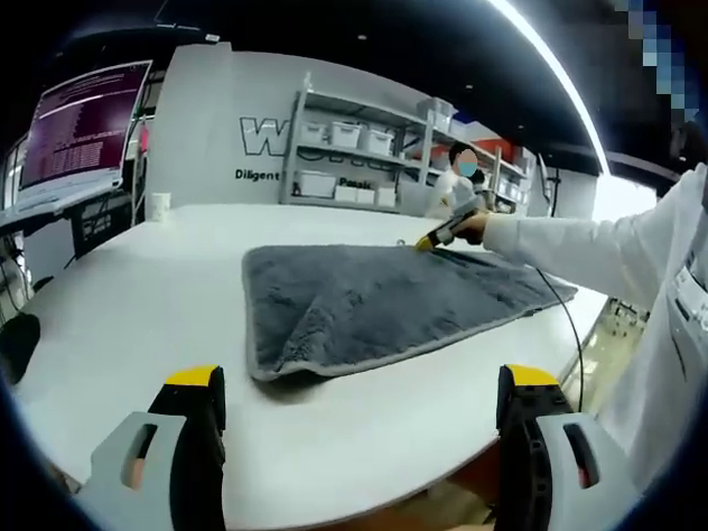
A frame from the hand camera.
1. Give the depth of point 210,262 relative to the camera.
12.4in.
2. Is point 550,291 or point 173,146 the nearer one?
Point 550,291.
3. Now find how far point 550,291 is from point 210,262.
25.8in.
4. depth of point 258,407
4.6in.
